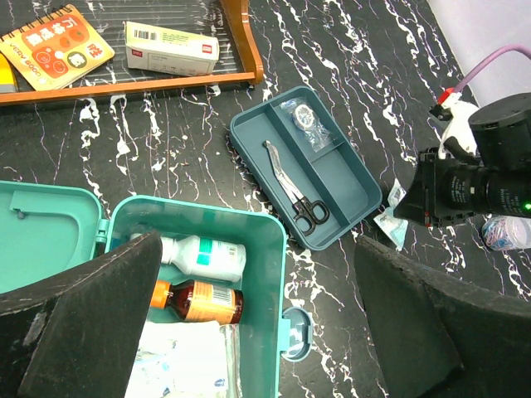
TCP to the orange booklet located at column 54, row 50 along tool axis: 31.1 centimetres
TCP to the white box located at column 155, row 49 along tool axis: 31.2 centimetres
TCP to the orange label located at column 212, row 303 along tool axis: 5.9 centimetres
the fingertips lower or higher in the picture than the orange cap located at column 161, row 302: higher
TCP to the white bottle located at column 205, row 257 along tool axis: 10.1 centimetres
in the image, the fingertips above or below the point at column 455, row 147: below
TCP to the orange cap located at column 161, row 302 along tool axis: 5.7 centimetres
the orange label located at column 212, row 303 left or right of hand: left
